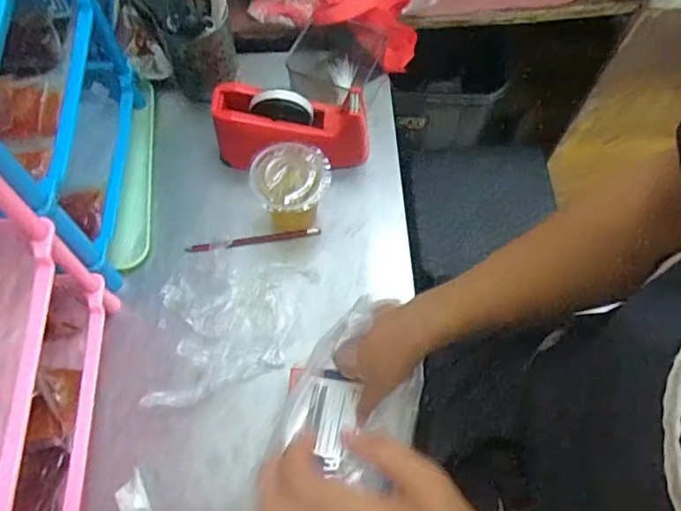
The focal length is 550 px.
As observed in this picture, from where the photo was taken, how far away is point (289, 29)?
821 millimetres

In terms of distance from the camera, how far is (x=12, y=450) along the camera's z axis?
43.7 centimetres

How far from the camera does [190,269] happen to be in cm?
69.0

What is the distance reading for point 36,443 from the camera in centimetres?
55.6

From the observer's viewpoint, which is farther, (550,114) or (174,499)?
(550,114)

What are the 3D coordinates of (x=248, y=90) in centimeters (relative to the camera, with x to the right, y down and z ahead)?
(-11.8, -21.3, 70.3)

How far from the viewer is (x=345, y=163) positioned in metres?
0.75

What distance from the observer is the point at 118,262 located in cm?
69.0

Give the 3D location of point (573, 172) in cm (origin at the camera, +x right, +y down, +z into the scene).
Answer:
(49.9, -17.8, 117.1)

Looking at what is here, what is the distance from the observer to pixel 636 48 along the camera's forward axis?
89.1cm

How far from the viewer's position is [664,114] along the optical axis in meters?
1.02

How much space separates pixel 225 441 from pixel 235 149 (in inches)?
14.44

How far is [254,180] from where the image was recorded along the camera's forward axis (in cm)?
63.2

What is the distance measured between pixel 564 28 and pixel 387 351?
0.66 metres

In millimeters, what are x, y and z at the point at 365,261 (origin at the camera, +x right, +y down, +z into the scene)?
(32, 7, 696)

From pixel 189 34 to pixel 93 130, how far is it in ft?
0.62

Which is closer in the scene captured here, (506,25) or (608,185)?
(506,25)

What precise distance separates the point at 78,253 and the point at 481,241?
70.2 cm

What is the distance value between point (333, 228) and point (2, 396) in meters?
0.41

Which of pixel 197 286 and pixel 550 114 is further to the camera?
pixel 550 114

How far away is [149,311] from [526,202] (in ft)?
2.36

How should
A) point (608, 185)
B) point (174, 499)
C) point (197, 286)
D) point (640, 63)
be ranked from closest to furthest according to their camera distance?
point (174, 499) < point (197, 286) < point (640, 63) < point (608, 185)

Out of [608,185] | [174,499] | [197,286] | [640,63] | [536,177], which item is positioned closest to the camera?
[174,499]
